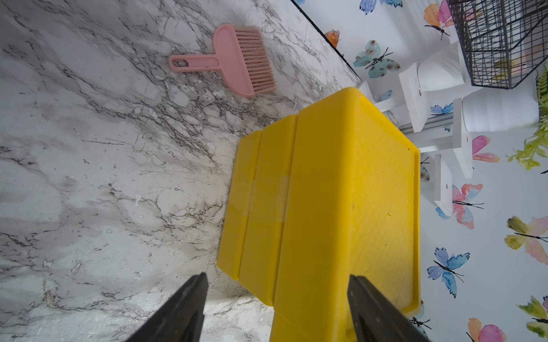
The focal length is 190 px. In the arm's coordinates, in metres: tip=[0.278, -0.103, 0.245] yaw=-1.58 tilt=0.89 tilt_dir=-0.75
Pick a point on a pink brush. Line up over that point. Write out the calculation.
Pink brush: pixel (240, 59)
Where the gripper would land: (172, 231)
Offset right in the image ≈ 0.088 m
Offset up in the image ≈ 0.278 m
Image right, in the arm's axes = (cos(yaw), sin(yaw)) = (cos(-1.58), sin(-1.58)) = (-0.009, -1.000)
Image up, in the arm's axes = (-sin(yaw), cos(yaw)) = (1.000, -0.009)
Move = offset right × image right + offset up × image up = 0.088 × (-0.009, -1.000) + 0.278 × (1.000, -0.009) = (0.277, -0.091) m
New position = tip + move = (0.278, -0.103) + (0.277, -0.091) = (0.555, -0.194) m
Distance to move = √(0.277² + (-0.091)²) = 0.292 m
Lined up before moving (within 0.02 m)? 0.292 ≥ 0.02, so no
